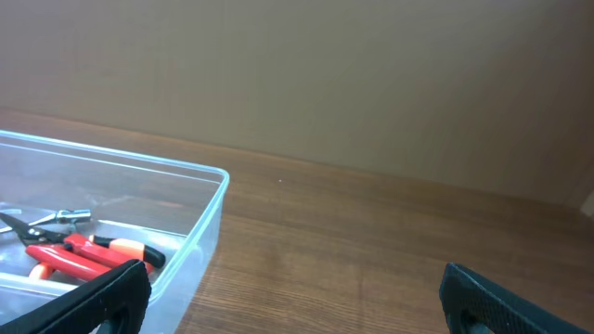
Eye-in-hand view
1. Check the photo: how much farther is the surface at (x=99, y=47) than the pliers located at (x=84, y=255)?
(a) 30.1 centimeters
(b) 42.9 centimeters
a
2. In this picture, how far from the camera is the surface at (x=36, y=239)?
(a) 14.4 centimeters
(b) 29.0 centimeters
b
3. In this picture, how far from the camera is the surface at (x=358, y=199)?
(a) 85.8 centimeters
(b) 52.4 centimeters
b
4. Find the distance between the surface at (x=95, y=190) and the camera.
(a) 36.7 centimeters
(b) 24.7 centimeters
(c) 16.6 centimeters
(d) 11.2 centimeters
a
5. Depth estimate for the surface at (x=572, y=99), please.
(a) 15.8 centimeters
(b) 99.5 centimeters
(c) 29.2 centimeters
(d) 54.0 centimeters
d
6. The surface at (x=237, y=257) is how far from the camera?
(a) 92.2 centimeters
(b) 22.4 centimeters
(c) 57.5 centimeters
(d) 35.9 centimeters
d
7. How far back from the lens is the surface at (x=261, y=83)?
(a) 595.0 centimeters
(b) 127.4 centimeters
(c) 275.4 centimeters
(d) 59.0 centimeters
d
